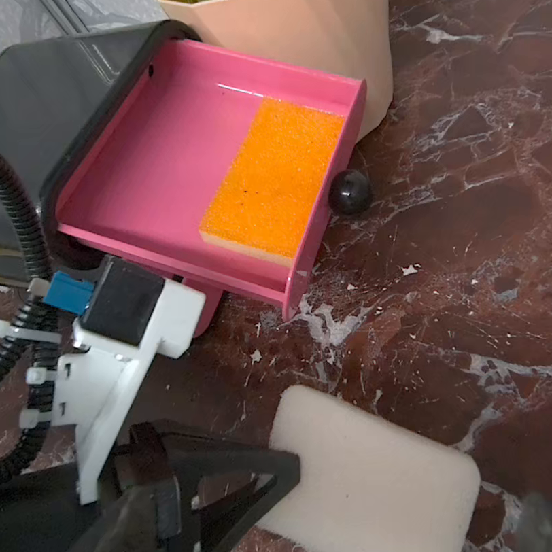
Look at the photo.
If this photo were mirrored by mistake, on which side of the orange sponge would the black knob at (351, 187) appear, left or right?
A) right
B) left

B)

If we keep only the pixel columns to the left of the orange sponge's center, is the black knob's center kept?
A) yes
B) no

B)

